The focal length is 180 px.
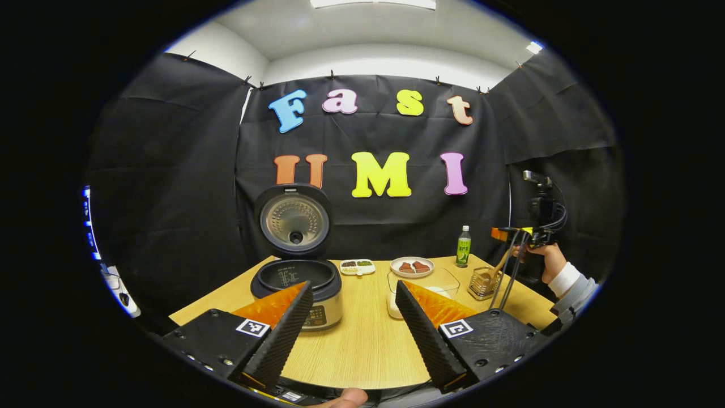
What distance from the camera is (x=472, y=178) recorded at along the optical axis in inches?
38.47

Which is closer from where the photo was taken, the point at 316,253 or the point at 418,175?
the point at 316,253

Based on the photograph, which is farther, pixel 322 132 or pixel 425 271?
pixel 322 132

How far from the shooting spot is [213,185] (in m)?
0.735

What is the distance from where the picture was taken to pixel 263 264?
73.1 cm

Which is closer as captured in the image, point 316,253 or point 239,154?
point 316,253

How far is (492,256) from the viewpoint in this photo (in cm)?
96.9

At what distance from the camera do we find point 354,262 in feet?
2.750

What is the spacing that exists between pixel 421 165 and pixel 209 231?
4.232 feet

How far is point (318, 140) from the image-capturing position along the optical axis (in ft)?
3.241

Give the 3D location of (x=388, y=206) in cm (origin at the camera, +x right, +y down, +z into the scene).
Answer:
(14.5, -0.5, 102.4)

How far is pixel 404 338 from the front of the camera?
0.990ft

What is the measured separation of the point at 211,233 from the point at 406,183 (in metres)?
1.160

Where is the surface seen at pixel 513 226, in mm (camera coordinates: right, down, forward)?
(1010, 145, 894)

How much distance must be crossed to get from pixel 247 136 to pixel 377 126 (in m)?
0.835

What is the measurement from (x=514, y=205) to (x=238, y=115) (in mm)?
1938

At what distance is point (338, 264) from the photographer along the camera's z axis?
0.818 meters

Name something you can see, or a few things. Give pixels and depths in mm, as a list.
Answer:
- rice cooker (326, 307): 316 mm
- small divided dish (357, 266): 788 mm
- holder (483, 283): 419 mm
